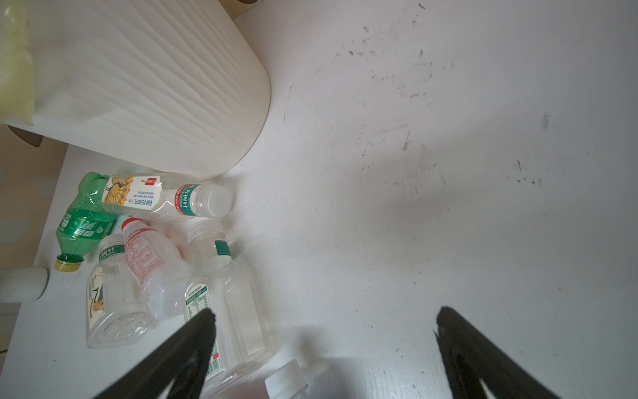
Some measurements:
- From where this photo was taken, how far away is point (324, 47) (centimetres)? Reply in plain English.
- Looking through the camera, point (324, 47) is about 32.7 cm away.
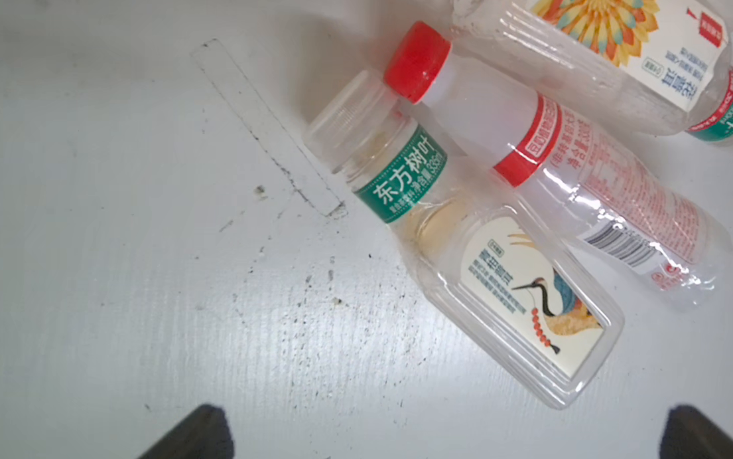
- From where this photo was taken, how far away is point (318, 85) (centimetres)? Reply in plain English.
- Looking through the camera, point (318, 85) is about 19.9 cm away.
